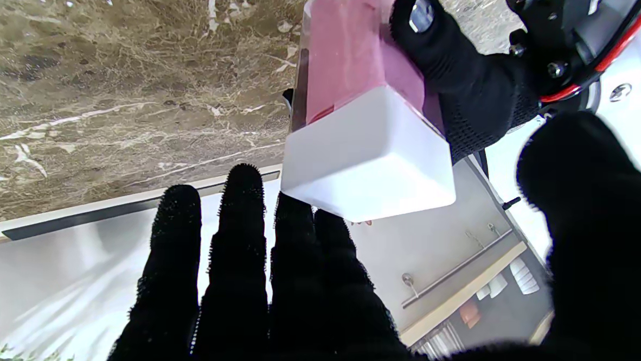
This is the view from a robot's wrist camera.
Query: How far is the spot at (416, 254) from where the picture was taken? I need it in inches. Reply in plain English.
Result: From where the picture was taken, the spot at (416, 254) is about 30.5 in away.
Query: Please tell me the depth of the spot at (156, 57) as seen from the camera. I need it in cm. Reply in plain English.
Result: The spot at (156, 57) has a depth from the camera of 24.7 cm.
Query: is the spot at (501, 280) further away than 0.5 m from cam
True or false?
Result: true
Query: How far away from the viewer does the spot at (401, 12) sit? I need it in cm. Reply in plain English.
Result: The distance between the lens and the spot at (401, 12) is 12.0 cm.
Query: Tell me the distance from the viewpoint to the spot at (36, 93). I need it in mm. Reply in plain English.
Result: Measured from the camera, the spot at (36, 93) is 225 mm away.
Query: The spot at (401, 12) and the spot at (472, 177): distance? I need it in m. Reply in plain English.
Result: The spot at (472, 177) lies at a distance from the spot at (401, 12) of about 1.062 m.
